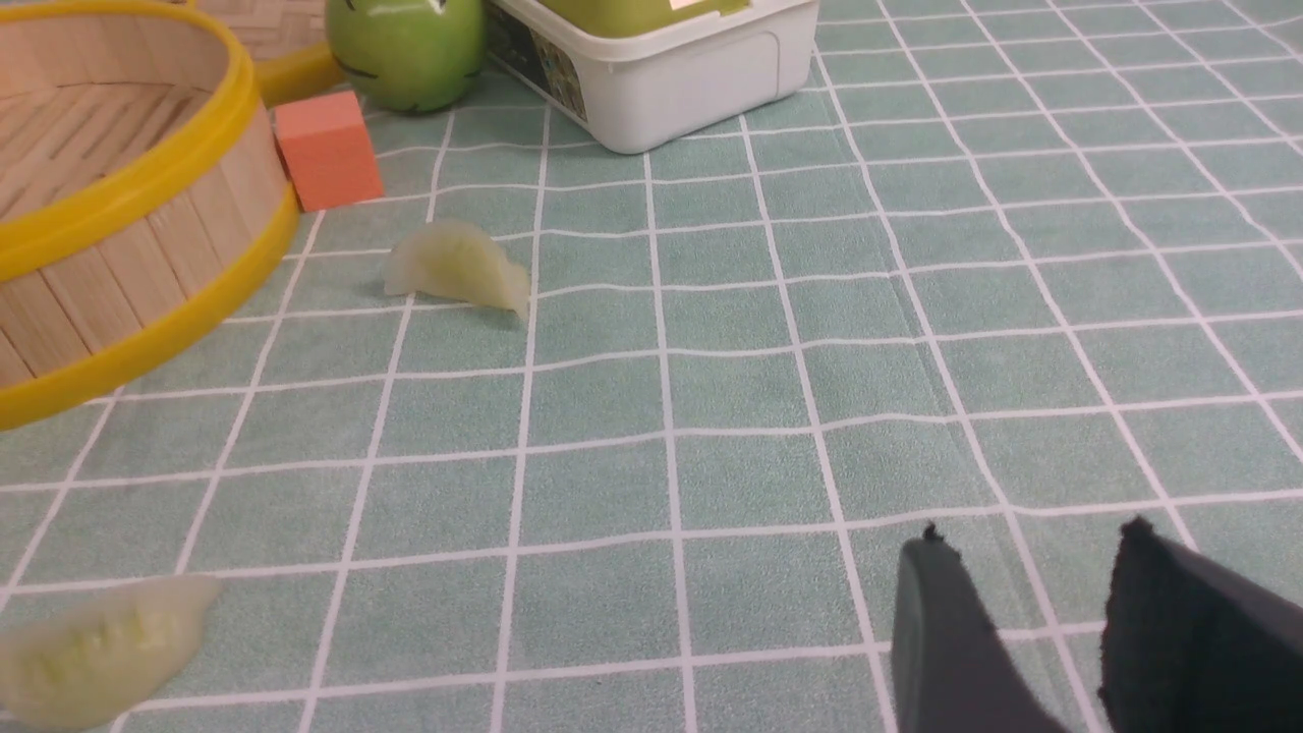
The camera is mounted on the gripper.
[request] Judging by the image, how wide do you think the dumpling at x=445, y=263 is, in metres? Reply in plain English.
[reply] The dumpling at x=445, y=263 measures 0.031 metres across.
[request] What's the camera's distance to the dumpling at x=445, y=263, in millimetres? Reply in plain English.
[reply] Seen from the camera, the dumpling at x=445, y=263 lies at a depth of 348 millimetres.
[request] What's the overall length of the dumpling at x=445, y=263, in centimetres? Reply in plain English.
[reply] End to end, the dumpling at x=445, y=263 spans about 5.2 centimetres.
